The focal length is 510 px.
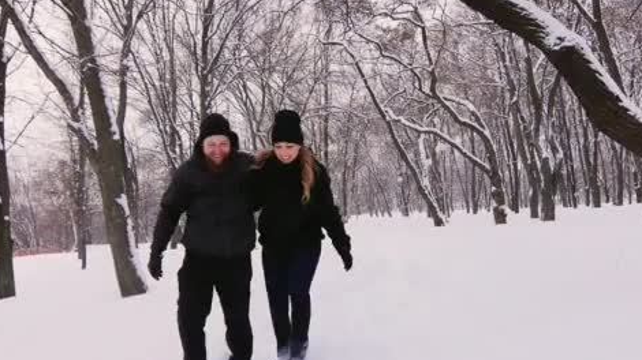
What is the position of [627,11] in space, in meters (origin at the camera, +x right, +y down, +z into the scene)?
(8.10, -4.45, 13.74)

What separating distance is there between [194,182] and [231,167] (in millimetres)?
264

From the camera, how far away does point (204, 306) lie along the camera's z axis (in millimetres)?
3491

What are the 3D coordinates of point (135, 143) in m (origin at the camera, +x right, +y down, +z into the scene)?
(-12.29, -2.38, 34.13)

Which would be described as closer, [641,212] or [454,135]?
[641,212]

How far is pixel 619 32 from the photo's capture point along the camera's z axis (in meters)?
19.4

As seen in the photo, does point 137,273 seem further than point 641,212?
No

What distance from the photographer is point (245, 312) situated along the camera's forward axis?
11.7ft

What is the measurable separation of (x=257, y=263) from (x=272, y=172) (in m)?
6.01

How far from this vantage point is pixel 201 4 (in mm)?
16018

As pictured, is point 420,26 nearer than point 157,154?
Yes

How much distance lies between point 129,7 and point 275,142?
7158 mm

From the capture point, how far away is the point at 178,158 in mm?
20133

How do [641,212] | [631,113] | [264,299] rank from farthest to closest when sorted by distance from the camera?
[641,212] > [264,299] > [631,113]

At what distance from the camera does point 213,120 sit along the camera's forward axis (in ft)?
11.3

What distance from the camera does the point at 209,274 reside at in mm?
3502

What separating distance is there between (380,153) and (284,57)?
25522 millimetres

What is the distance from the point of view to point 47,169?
4367cm

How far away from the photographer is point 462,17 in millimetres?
19715

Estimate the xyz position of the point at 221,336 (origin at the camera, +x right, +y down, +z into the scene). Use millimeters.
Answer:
(-882, 1392, 4516)

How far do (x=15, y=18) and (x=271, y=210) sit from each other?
5.64 metres

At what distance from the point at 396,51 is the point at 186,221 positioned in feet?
52.9

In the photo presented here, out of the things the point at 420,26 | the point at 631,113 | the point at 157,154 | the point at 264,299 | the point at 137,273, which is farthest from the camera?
the point at 157,154
